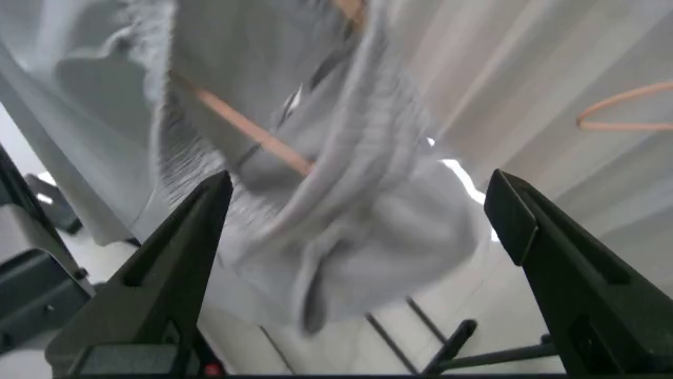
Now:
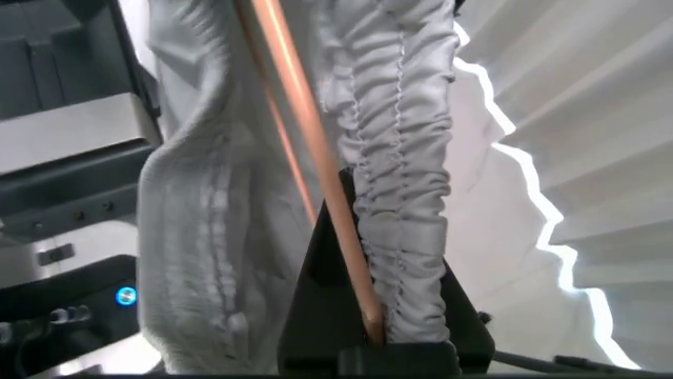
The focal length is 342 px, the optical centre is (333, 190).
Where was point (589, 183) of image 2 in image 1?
[514, 170]
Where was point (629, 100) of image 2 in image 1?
[516, 91]
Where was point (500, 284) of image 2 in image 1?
[473, 288]
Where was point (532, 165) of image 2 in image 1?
[463, 170]
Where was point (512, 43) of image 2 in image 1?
[408, 70]
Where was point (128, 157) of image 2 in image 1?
[21, 274]
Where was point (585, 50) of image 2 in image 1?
[467, 60]
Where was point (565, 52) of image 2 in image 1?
[452, 66]
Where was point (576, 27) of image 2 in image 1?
[453, 44]
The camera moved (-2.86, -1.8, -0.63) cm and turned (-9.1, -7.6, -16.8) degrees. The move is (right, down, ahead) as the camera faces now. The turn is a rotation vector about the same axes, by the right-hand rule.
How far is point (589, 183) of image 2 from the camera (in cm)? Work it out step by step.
Same point in image 1: (514, 170)
Lens distortion: small
Without the rotation = (514, 170) rotated by (9.1, 7.6, 16.8) degrees = (585, 177)
Disparity in y = 177 - 183 = -6 px, too small to triangulate
Depth: about 113.9 cm
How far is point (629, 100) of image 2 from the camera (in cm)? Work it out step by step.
Same point in image 1: (516, 91)
Lens distortion: small
Without the rotation = (516, 91) rotated by (9.1, 7.6, 16.8) degrees = (624, 92)
Disparity in y = 92 - 100 = -8 px, too small to triangulate
Depth: about 98.2 cm
